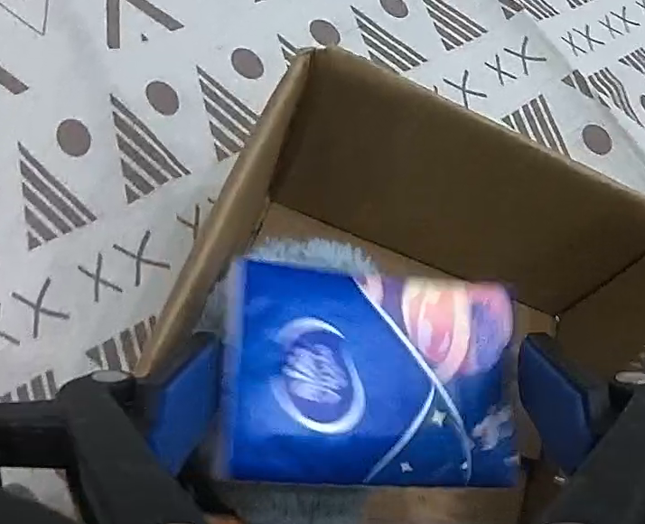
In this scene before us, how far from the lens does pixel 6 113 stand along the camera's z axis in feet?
0.865

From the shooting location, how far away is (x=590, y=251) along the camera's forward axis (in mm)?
246

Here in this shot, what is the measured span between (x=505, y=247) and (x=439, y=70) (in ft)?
0.396

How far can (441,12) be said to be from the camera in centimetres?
35.1

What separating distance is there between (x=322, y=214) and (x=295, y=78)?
89 millimetres

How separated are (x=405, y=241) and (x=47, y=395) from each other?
0.514 feet

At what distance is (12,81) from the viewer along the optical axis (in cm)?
26.8

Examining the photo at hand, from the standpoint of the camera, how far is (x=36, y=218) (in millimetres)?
256

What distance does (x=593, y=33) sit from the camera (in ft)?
1.304

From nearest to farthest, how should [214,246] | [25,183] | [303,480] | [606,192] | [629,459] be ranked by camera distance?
[629,459]
[303,480]
[214,246]
[606,192]
[25,183]

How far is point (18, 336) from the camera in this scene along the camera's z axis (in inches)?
9.35

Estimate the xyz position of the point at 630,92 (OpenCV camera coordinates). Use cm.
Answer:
(19.3, -10.4, 38.1)

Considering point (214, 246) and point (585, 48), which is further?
point (585, 48)

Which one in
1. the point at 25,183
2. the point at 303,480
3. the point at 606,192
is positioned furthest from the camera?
the point at 25,183

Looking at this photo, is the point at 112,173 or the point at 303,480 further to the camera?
the point at 112,173

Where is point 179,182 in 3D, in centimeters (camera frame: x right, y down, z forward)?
(-6.1, -3.3, 27.9)

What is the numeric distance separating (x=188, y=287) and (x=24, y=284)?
0.373 feet

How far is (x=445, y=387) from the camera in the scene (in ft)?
0.453

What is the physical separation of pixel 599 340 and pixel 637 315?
26 millimetres

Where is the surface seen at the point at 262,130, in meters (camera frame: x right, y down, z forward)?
(-0.018, -0.038, 0.193)

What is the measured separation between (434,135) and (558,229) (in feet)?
0.203

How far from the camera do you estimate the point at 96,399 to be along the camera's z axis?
0.096m
